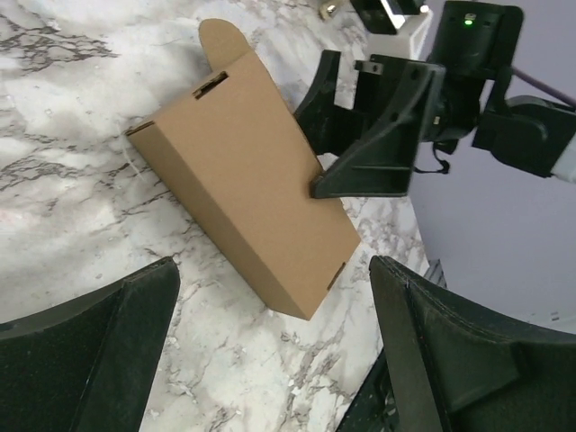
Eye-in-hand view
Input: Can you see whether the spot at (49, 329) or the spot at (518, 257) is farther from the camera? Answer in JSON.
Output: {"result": "spot at (518, 257)"}
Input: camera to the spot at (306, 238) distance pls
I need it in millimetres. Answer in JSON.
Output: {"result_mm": 272}
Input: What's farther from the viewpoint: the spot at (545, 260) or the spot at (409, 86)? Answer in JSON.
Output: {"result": "spot at (545, 260)"}
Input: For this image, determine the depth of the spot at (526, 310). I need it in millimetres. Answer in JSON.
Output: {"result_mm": 698}
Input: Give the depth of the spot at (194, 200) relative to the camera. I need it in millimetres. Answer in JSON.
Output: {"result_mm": 236}
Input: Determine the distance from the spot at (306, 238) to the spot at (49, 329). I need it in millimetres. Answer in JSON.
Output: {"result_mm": 208}
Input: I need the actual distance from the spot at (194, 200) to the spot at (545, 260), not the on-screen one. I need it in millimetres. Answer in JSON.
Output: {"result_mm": 691}
